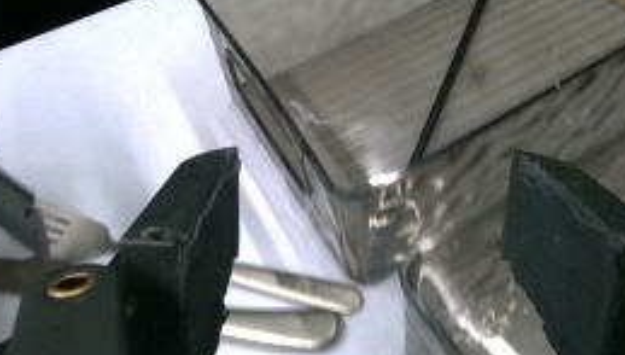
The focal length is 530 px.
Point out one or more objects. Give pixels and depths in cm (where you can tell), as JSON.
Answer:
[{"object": "black chopstick", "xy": [454, 68], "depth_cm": 30.6}, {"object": "white table", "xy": [112, 85], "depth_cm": 34.3}, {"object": "smoky transparent bin", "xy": [341, 63]}]

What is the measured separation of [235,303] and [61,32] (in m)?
0.27

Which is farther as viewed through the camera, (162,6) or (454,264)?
(162,6)

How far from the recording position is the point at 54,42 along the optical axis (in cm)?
38.0

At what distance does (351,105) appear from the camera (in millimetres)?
303

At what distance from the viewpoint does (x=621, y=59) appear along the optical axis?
0.656 feet

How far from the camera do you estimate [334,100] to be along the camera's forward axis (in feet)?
1.01

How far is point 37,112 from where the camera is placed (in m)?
0.34

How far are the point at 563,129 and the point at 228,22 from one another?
178mm

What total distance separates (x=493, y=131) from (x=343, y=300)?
9.8 cm

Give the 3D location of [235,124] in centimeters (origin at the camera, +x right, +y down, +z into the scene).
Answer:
(-4.5, -3.2, 30.8)

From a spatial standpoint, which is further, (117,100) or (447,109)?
(117,100)

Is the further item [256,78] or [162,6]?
[162,6]

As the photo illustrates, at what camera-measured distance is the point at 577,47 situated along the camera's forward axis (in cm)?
30.4

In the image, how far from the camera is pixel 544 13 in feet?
1.07

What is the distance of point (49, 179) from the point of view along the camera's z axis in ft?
0.99

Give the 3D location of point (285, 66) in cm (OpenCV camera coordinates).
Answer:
(-1.6, -7.0, 32.6)

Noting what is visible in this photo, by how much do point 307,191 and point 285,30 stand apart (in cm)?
12.6
